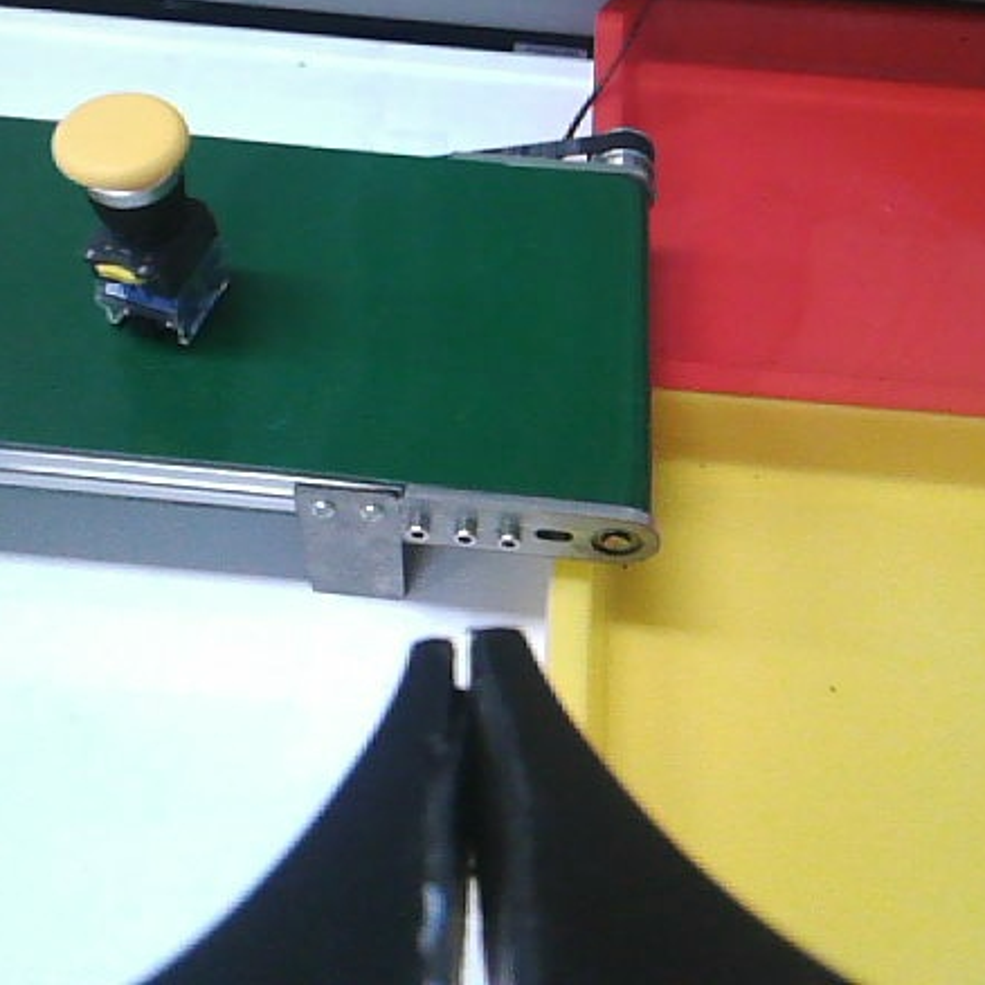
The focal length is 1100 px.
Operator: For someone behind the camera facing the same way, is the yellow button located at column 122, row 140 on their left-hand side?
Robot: Yes.
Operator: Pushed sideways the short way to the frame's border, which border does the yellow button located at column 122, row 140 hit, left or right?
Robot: Left.
